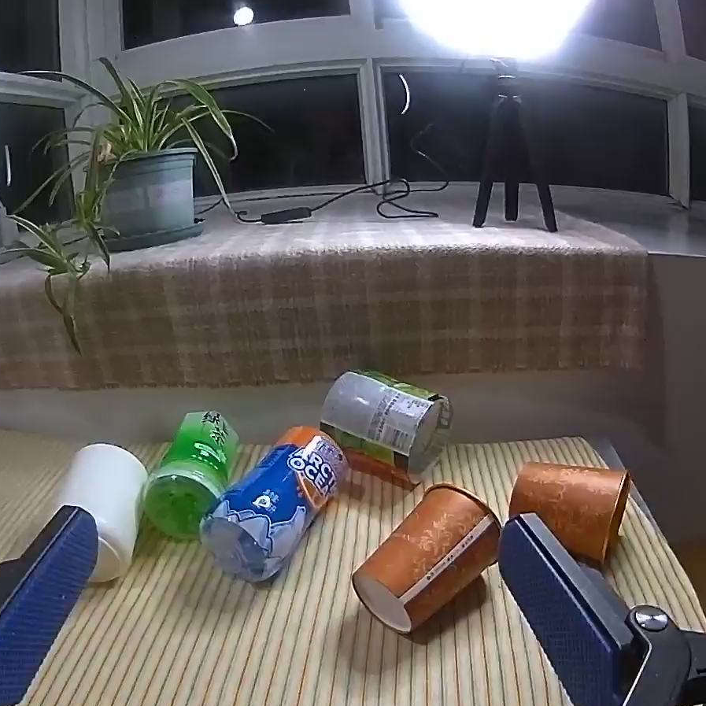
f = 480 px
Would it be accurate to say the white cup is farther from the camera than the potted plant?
No.
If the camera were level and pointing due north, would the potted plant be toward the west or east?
West.
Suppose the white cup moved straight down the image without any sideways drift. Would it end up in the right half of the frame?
No.
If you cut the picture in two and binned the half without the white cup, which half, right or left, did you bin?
Right.
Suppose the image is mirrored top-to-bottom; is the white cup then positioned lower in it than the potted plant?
No.
